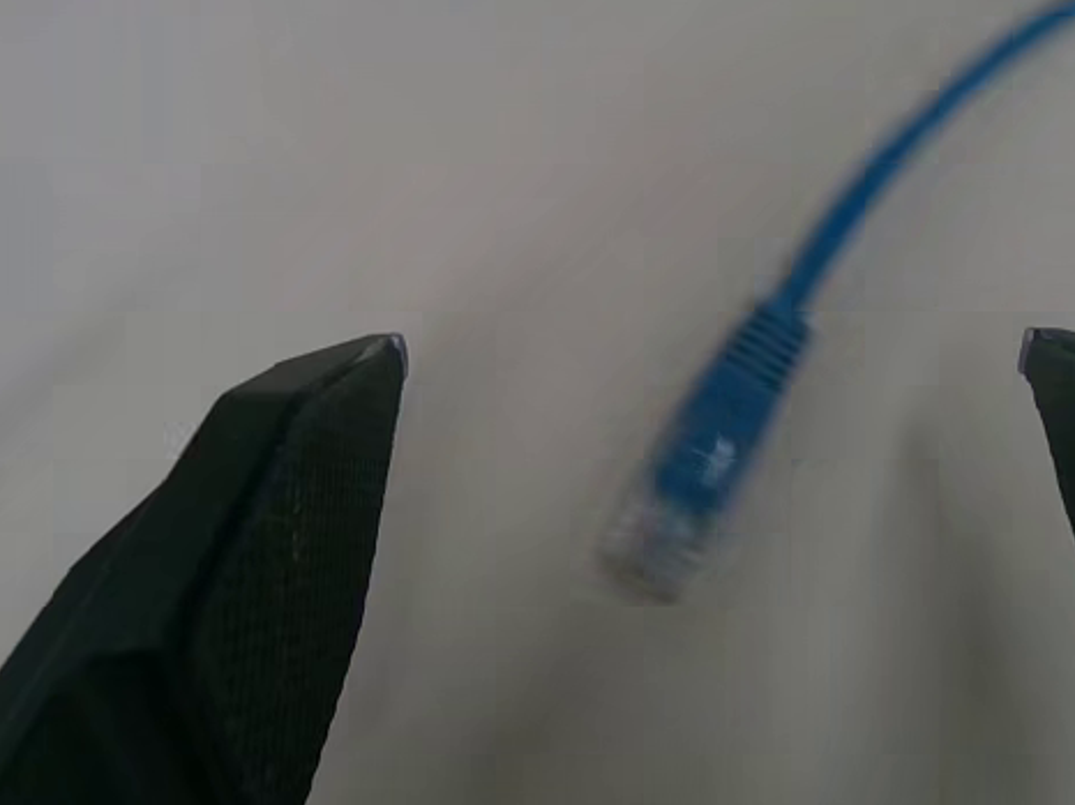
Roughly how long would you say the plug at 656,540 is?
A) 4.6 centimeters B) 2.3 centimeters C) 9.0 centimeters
A)
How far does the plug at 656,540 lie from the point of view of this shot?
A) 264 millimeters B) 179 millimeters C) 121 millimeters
C)
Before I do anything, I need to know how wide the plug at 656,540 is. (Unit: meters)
0.012 meters
